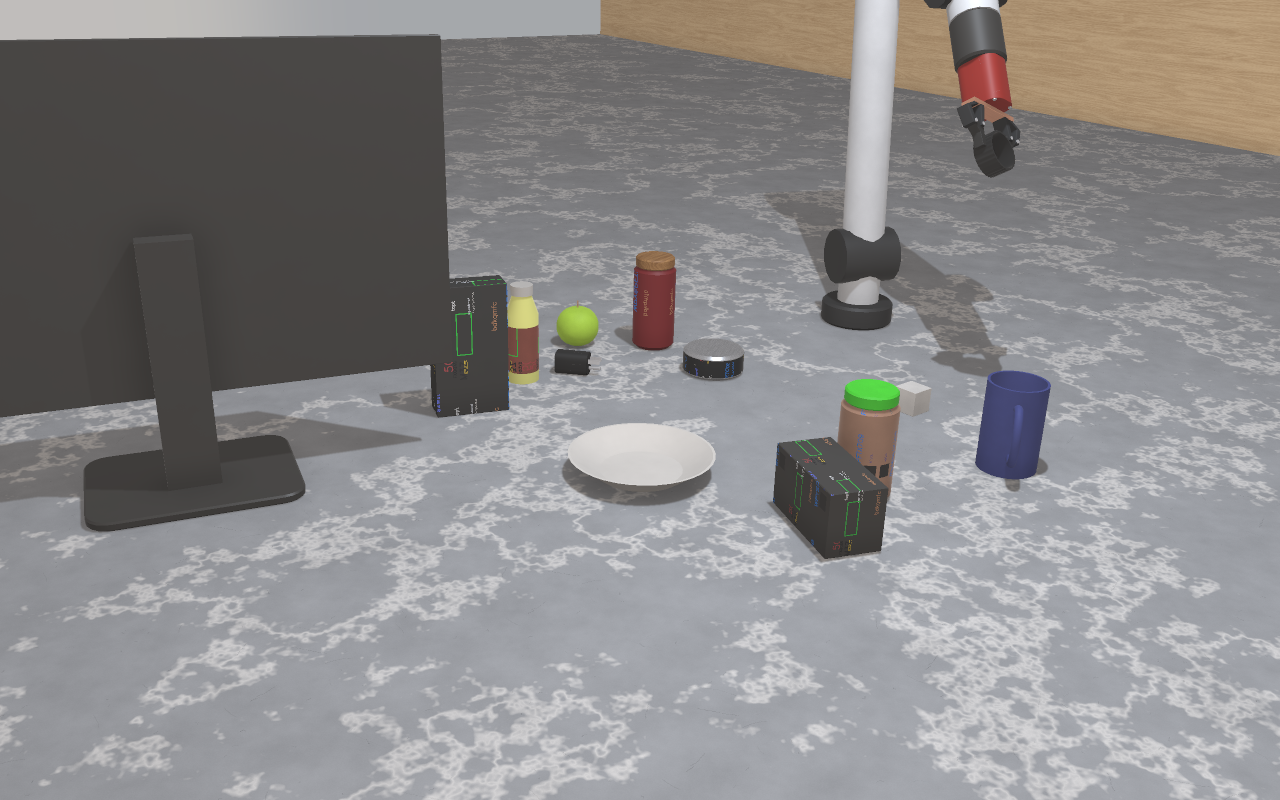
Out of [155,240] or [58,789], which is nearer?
[58,789]

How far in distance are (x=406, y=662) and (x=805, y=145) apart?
102.57 inches

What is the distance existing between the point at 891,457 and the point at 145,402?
0.93m

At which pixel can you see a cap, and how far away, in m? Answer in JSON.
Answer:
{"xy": [995, 155], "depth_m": 1.453}

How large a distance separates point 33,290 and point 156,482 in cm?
24.0

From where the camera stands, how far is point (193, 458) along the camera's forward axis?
125.7 cm

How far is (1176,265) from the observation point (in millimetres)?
2250

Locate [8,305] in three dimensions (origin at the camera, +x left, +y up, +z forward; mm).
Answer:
(617, 92, 1155)

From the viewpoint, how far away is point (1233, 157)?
3.34 metres

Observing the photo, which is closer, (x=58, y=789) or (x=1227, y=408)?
(x=58, y=789)

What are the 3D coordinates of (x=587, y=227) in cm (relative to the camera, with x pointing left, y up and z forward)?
(10.7, 35.1, 240.3)

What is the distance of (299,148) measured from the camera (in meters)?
1.21

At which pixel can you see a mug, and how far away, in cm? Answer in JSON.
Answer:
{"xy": [1012, 424], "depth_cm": 133.9}

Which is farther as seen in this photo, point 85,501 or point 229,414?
point 229,414

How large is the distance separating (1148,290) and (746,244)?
0.73m

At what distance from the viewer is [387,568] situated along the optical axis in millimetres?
1143

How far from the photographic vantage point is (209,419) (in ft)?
4.10

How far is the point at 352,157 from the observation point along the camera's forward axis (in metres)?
1.24

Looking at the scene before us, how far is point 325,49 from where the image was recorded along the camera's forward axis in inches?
46.82
